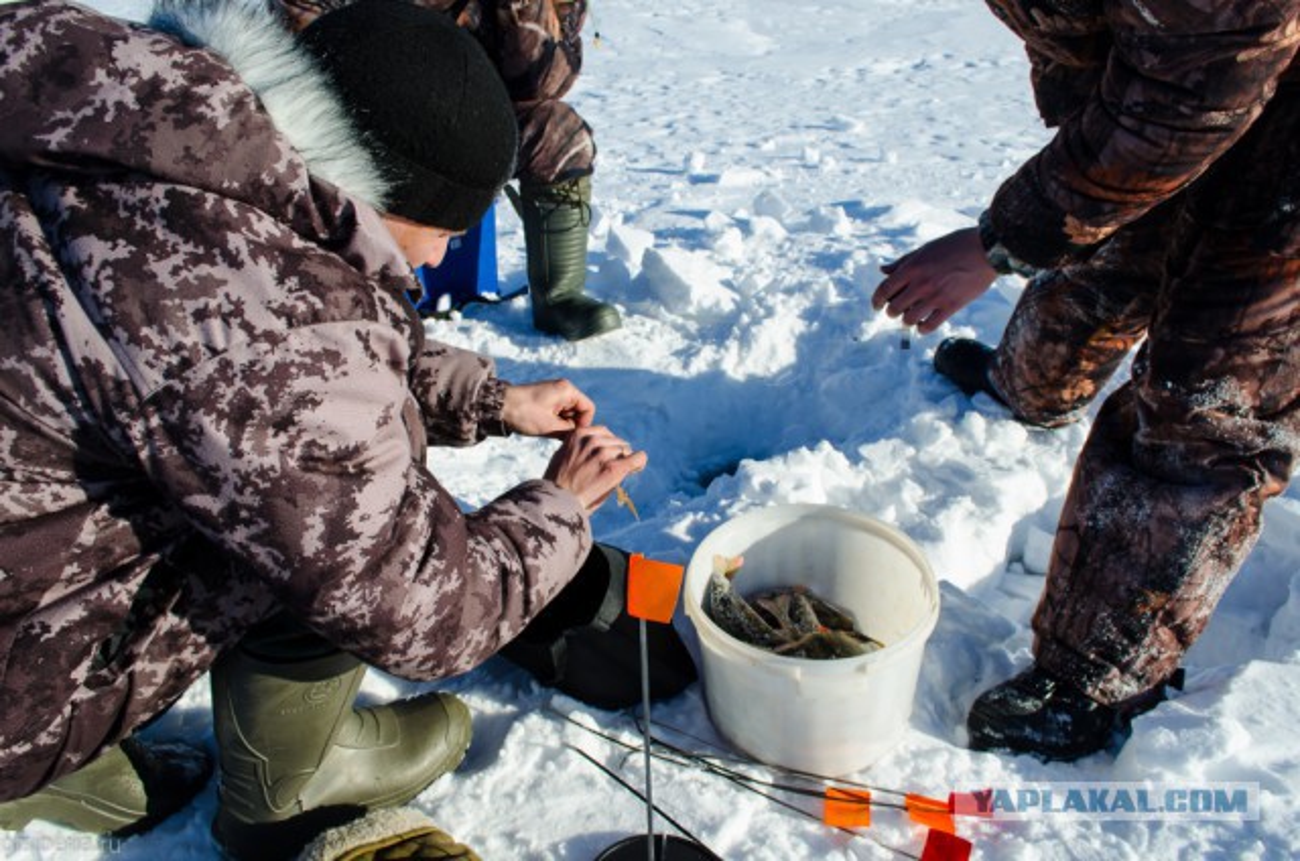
Before the grasp: does the white plastic bucket at (805,687) fit within a 0.7m grip aperture? Write 1 for yes and 0 for no.
1

To grasp the green rubber boot at (561,260), what opening width is needed in metres?
0.11

In the actual world, the white plastic bucket at (805,687) is how far from the green rubber boot at (561,260) in metres?
1.30

The white plastic bucket at (805,687) or the green rubber boot at (561,260), farther from camera?
green rubber boot

What's the depth to the blue plastic container at (462,271) in metres?
2.65

